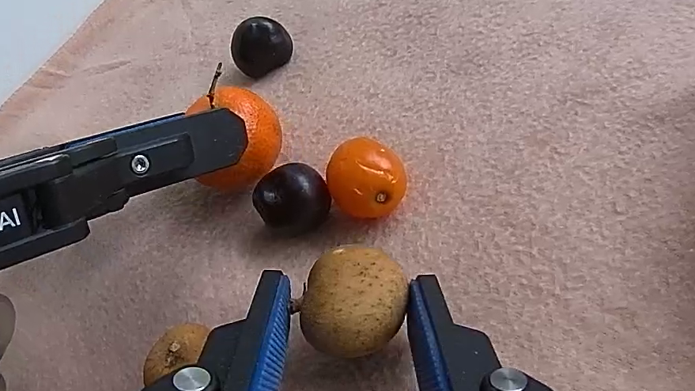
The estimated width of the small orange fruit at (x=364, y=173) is 2.6cm.
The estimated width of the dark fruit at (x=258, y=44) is 2.7cm.
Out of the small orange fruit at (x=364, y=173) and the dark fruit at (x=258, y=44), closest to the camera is the small orange fruit.
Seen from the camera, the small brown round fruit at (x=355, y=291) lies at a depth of 10.8cm.
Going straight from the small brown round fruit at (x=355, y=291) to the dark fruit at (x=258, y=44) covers 13.6cm.
